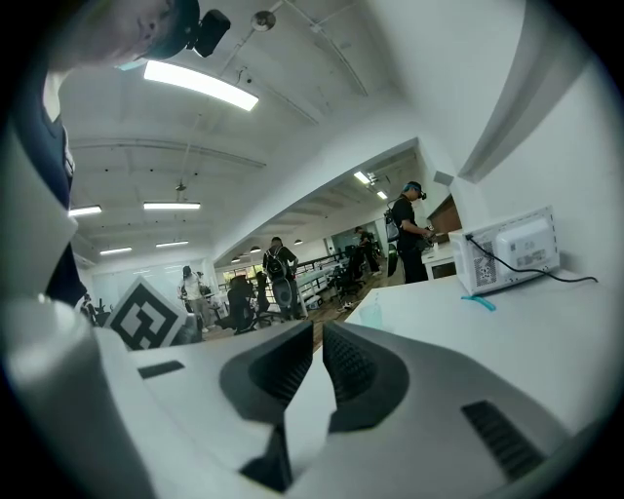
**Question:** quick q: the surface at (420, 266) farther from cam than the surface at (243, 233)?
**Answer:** no

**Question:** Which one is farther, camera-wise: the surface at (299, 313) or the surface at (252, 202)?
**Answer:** the surface at (252, 202)

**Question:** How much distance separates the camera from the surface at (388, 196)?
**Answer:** 5.01 m

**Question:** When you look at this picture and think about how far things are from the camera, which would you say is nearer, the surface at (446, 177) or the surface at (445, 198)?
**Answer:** the surface at (446, 177)

